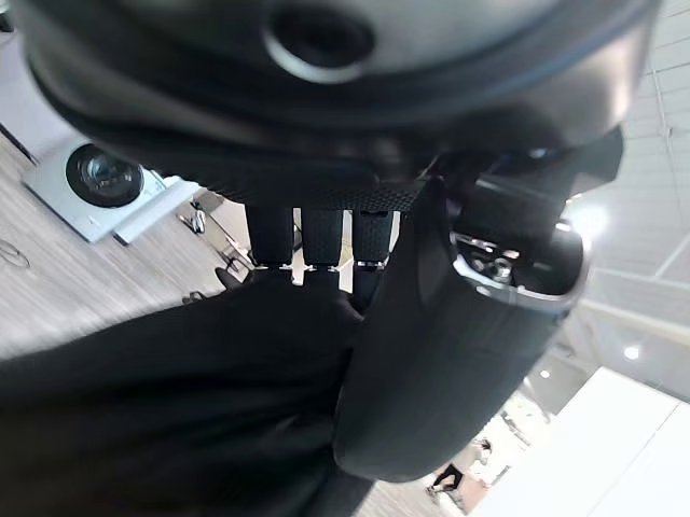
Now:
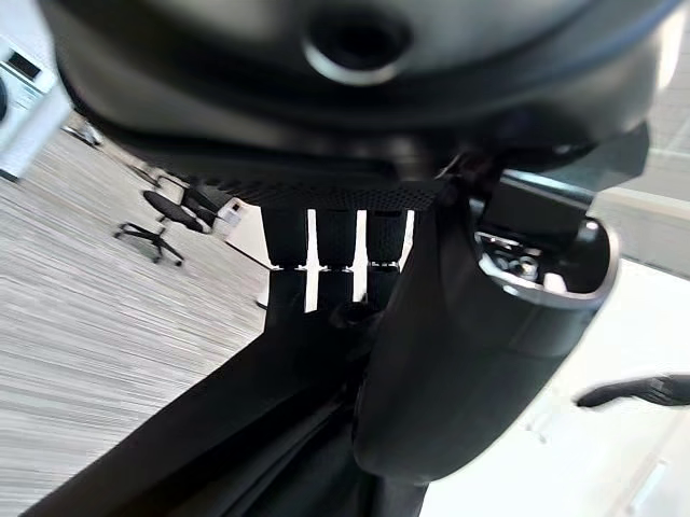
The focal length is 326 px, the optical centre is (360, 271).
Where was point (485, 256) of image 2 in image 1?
moved
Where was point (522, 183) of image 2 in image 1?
moved
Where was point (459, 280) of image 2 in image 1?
on the gripper
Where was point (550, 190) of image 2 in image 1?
moved
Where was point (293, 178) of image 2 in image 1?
on the gripper
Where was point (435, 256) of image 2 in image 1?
on the gripper
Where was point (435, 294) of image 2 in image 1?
on the gripper
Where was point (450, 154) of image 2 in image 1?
on the gripper
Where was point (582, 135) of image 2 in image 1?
on the gripper
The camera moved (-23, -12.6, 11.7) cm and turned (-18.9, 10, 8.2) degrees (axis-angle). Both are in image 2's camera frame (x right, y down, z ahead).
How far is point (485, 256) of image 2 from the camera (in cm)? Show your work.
In image 1: it moved, so can't triangulate
Depth by eye ≈ 6.3 cm
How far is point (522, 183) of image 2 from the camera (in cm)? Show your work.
In image 1: it moved, so can't triangulate
Depth by eye ≈ 6.2 cm
